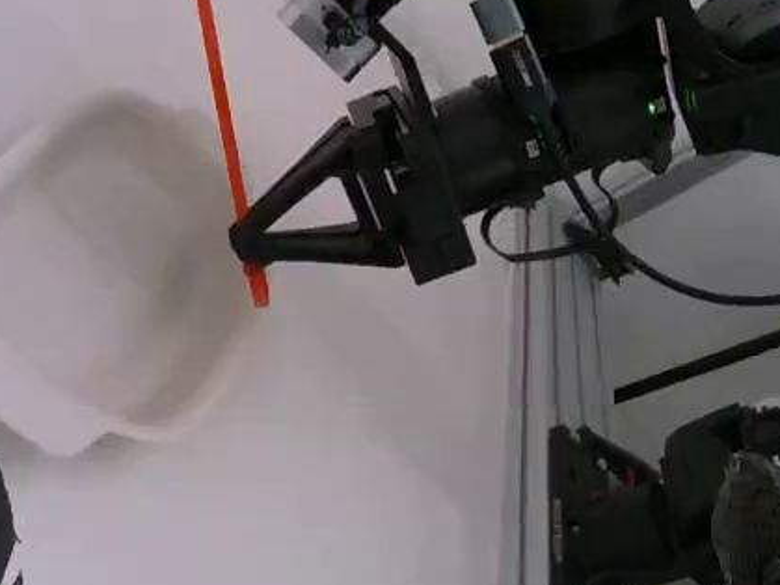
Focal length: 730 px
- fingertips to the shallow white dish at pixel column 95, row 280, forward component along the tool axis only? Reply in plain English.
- Close to 10.2 inches.
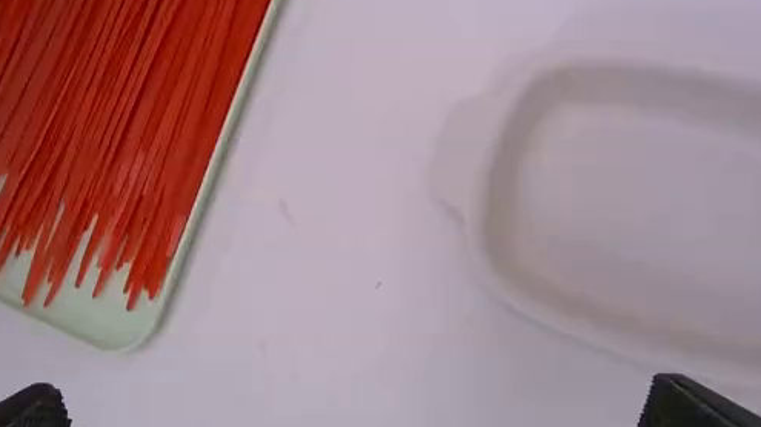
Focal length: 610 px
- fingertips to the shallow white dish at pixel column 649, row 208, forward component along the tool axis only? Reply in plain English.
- Close to 8.5 inches.
